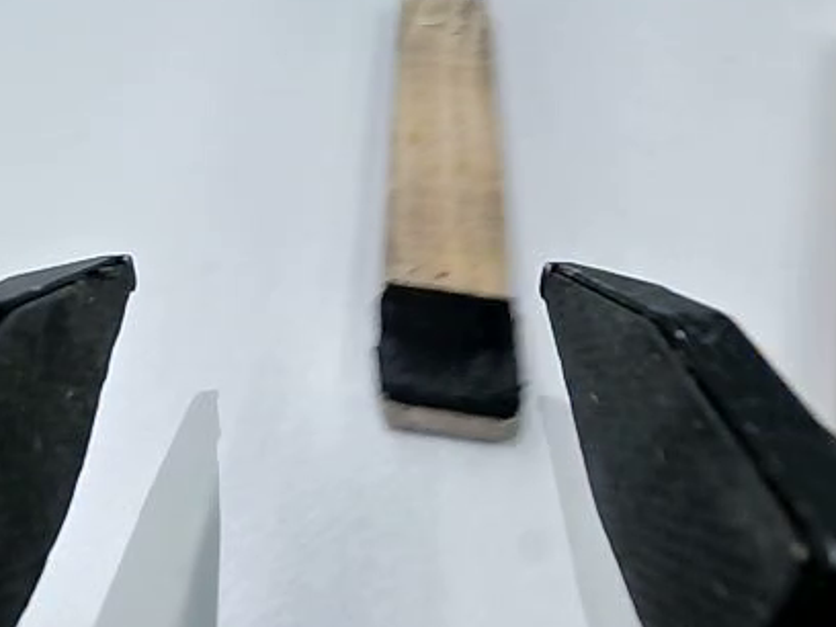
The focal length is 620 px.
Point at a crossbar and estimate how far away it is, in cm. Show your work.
Position in the image: (445, 164)
Endpoints: (386, 207), (505, 207)
Size in the image = 505 - 386 = 119 px
Real size: about 2.3 cm
Depth = focal length * real size / size in the image = 620 * 2.3 / 119 = 12.0 cm
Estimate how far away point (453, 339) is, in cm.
11.0
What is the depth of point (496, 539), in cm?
10.2
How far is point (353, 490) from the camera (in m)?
0.11
